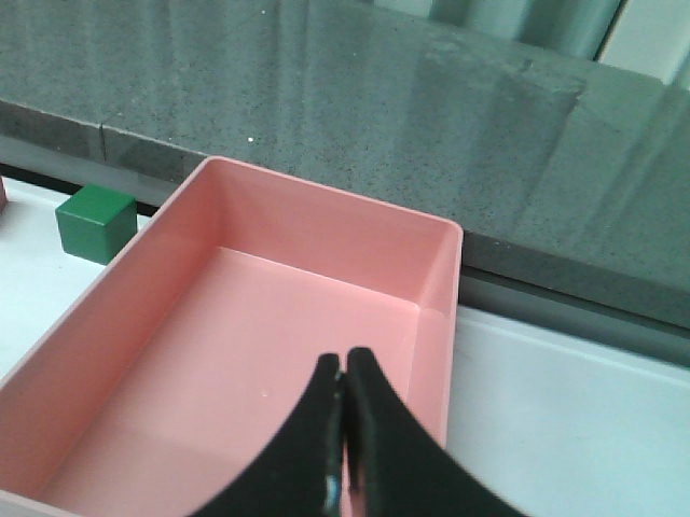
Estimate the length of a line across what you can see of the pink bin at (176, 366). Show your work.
Actual span ≈ 25.3 cm
Edges: (47, 333), (450, 347)
Span in pixels = √((450 - 47)² + (347 - 333)²) = 403 px
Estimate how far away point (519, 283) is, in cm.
52.0
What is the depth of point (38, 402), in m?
0.308
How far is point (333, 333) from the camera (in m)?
0.478
